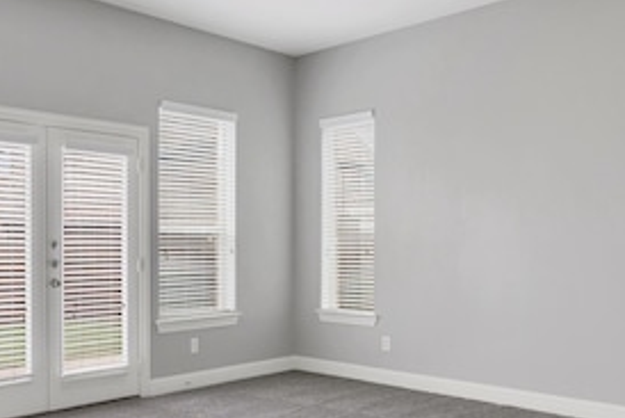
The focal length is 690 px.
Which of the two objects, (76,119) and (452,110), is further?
(452,110)

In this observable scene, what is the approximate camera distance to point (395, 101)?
20.0 feet

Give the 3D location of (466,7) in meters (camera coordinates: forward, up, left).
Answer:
(5.69, 1.53, -1.13)

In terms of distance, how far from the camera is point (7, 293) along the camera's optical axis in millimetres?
4338

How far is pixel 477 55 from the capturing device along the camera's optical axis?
569 cm

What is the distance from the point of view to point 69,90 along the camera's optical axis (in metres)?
4.84

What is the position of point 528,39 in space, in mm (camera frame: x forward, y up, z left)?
(5460, 1216, -1517)

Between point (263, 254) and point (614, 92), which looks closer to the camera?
point (614, 92)

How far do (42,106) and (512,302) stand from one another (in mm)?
3738

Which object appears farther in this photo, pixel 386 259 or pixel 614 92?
pixel 386 259

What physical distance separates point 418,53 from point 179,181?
224 centimetres

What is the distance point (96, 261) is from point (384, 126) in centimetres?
273

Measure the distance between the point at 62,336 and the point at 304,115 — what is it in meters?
3.19

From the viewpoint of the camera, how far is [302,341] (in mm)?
6600

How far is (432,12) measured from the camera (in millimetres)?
5746

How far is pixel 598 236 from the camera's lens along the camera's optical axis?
511cm

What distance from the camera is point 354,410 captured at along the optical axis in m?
5.05

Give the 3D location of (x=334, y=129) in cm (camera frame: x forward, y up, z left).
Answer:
(649, 72, -16)

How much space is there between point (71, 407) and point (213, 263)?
1.80m

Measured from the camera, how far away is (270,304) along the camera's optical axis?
6429mm

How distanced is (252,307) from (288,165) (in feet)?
4.66
